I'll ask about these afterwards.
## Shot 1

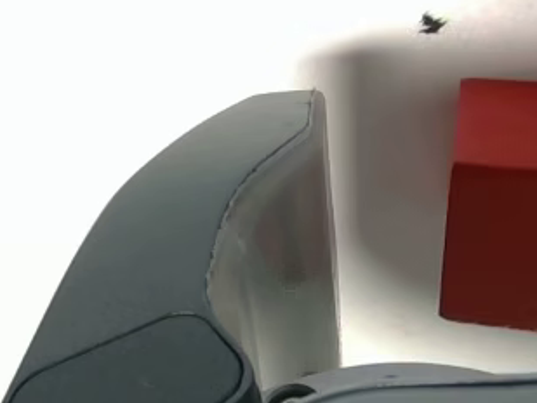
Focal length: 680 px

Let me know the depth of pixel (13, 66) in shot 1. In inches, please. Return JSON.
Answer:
{"result_in": 7.5}
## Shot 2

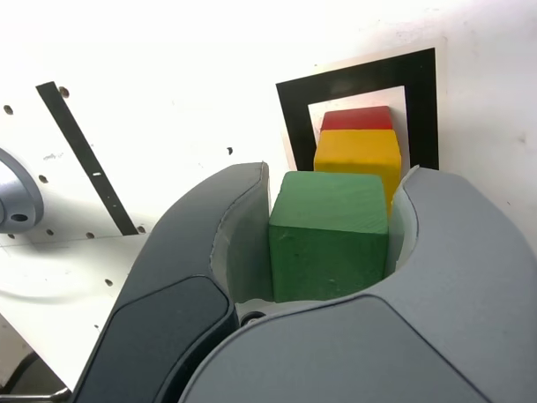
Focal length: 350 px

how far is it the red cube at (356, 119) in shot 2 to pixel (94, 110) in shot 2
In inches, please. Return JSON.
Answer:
{"result_in": 8.0}
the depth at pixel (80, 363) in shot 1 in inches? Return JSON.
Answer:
{"result_in": 2.9}
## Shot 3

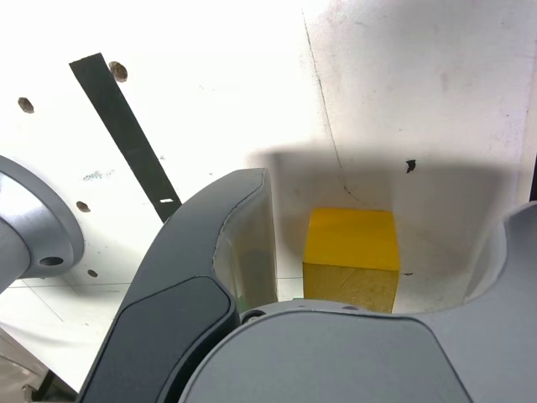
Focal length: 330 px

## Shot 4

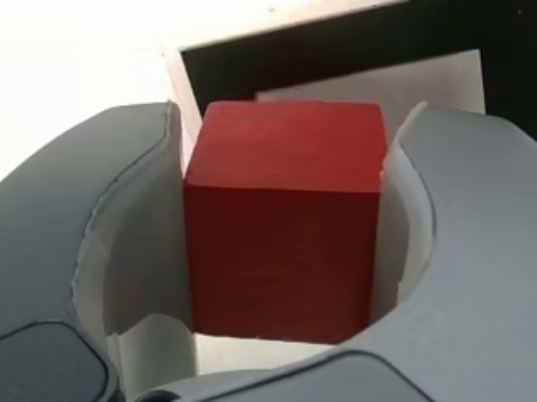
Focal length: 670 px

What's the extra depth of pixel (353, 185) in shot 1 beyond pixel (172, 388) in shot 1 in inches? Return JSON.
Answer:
{"result_in": 4.3}
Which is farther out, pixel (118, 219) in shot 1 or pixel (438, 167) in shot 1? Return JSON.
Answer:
{"result": "pixel (438, 167) in shot 1"}
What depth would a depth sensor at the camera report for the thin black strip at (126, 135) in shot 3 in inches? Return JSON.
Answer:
{"result_in": 6.7}
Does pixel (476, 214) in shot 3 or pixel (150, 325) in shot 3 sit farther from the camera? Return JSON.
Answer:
{"result": "pixel (476, 214) in shot 3"}
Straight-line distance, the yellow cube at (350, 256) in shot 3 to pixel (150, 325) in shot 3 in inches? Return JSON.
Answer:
{"result_in": 3.7}
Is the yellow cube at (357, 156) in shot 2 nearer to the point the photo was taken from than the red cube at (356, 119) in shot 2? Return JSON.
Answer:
{"result": true}
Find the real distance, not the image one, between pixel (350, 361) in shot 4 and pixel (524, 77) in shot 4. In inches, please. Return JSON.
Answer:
{"result_in": 5.7}
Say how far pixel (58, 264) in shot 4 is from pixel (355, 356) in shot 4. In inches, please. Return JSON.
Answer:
{"result_in": 1.5}
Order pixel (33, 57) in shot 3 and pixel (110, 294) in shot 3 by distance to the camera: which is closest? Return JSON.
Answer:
{"result": "pixel (33, 57) in shot 3"}
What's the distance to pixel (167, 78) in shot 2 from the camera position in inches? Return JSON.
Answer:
{"result_in": 9.6}
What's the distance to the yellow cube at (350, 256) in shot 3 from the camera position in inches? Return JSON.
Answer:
{"result_in": 5.5}
